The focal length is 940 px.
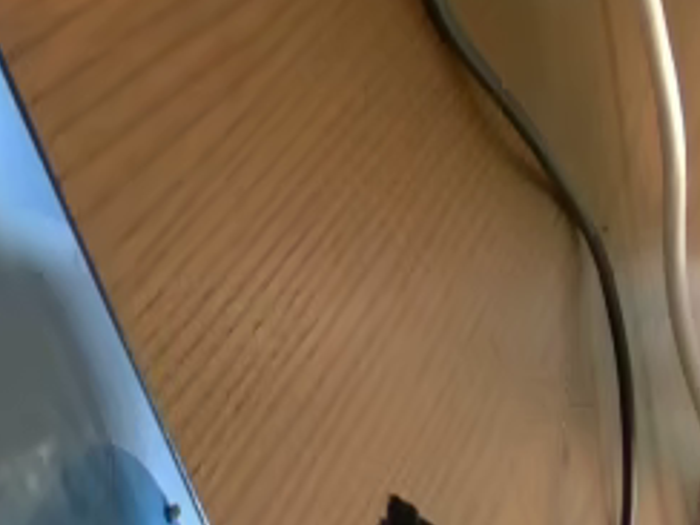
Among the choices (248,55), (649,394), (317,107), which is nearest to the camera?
(248,55)

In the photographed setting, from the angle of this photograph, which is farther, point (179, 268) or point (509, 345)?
point (509, 345)

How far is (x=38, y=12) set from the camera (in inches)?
4.50

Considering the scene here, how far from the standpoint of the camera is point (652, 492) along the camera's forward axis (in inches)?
16.73

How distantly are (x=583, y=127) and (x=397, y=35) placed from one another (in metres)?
0.152

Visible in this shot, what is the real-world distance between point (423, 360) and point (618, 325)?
6.20 inches

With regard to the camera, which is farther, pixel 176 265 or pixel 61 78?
pixel 176 265

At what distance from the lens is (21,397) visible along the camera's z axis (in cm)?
10.2

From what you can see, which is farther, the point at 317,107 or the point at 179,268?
the point at 317,107

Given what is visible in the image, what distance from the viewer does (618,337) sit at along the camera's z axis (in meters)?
0.359

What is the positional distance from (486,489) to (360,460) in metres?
0.074

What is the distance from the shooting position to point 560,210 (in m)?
0.324

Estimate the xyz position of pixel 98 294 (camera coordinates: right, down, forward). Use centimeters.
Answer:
(-3.2, 0.4, 11.7)

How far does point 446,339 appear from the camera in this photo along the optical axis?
232mm

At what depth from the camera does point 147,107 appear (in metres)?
0.134

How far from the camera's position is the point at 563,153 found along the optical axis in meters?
0.327

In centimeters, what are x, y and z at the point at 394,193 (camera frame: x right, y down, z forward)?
(0.9, -1.5, 21.0)

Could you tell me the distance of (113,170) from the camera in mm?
127

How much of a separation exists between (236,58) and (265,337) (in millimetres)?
47

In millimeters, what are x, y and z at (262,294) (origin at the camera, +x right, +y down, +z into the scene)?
(-15, 5, 161)

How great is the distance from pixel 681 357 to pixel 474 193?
22.1 centimetres

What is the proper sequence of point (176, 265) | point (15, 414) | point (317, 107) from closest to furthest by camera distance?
point (15, 414) → point (176, 265) → point (317, 107)

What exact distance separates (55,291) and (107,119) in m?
0.029
